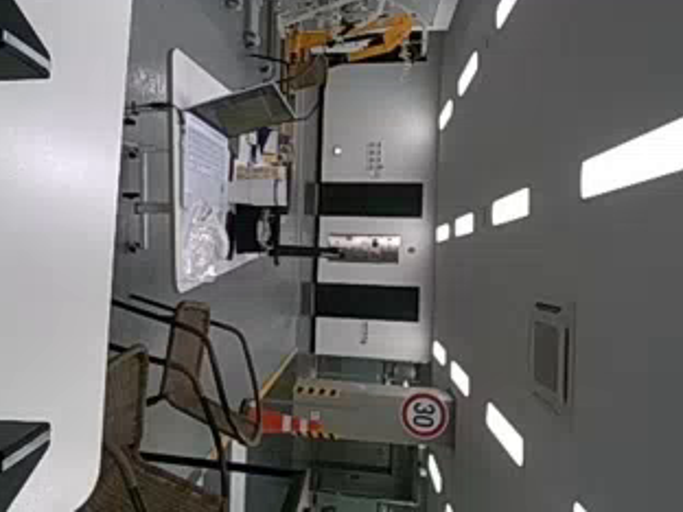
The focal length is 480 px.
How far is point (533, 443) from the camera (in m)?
4.19
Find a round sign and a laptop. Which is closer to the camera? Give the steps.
Round sign: at (423, 412), depth ≈ 458.7 cm
Laptop: at (250, 110), depth ≈ 126.5 cm
Depths: 126.5 < 458.7
Closer: laptop
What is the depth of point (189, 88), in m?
1.22
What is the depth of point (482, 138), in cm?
647.4
